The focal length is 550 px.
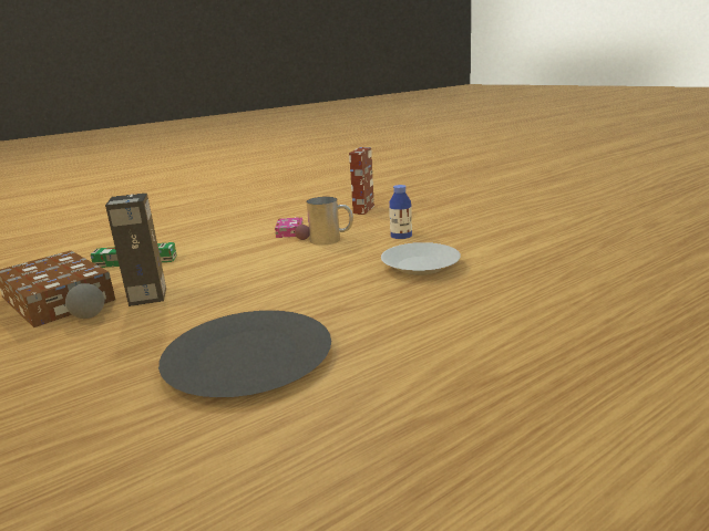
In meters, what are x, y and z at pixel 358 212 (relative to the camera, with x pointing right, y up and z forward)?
(0.011, 0.153, 1.601)

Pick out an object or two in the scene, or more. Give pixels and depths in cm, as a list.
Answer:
- box (50, 285): 104.8 cm
- bottle (400, 214): 134.9 cm
- plate (245, 353): 88.1 cm

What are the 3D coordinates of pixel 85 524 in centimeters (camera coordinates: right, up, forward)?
(-28.0, -27.1, 57.6)

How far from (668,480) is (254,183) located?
1753 mm

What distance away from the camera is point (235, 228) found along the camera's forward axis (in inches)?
60.95

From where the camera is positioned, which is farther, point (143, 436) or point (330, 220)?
point (330, 220)

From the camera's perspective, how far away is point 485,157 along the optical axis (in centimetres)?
227.4

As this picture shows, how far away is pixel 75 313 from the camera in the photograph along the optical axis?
3.345 ft

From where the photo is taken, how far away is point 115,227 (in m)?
1.034

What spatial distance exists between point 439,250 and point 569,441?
25.13 inches

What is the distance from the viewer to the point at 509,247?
1.271 metres

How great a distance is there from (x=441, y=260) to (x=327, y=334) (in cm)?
40.4

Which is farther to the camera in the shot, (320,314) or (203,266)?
(203,266)

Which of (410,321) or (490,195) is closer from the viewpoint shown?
(410,321)

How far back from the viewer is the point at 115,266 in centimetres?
131.1

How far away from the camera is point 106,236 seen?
5.102 ft

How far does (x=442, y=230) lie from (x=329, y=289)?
43.4 cm

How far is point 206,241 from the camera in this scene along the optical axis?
1.451 meters
